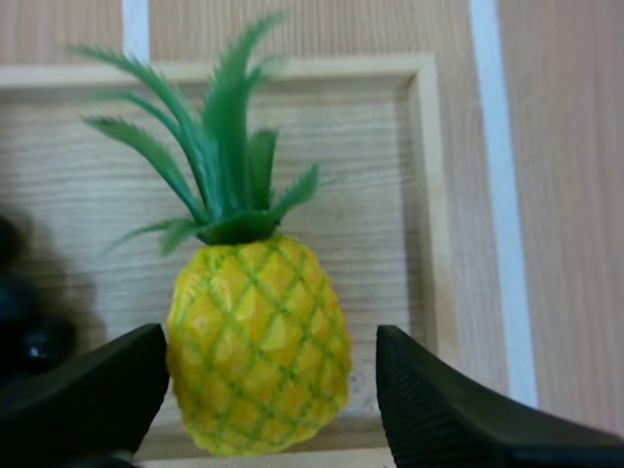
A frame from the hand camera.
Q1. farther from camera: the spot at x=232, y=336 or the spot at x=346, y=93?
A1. The spot at x=346, y=93

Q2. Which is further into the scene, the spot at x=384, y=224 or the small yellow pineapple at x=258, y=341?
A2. The spot at x=384, y=224

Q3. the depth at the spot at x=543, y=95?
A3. 17.4 centimeters

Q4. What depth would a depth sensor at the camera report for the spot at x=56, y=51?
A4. 17.3 centimeters

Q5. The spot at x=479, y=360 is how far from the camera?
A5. 16.6 centimeters

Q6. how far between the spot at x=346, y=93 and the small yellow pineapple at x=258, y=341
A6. 11.3 centimeters

